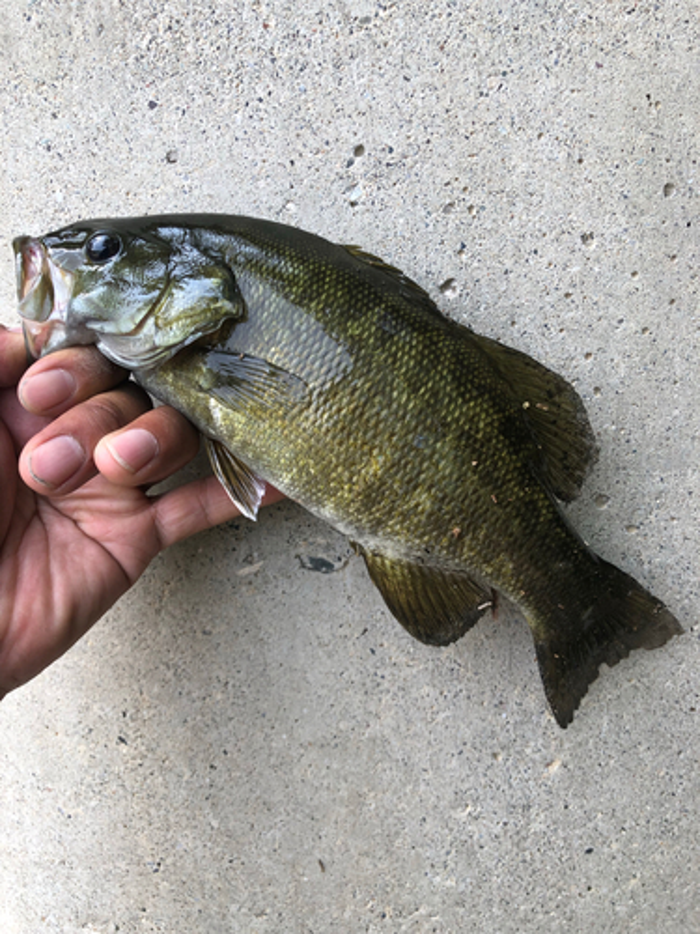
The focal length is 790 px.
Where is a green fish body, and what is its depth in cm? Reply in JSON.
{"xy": [357, 417], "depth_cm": 22.9}
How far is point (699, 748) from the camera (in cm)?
29.0
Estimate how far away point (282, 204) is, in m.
0.29
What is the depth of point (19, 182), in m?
0.31
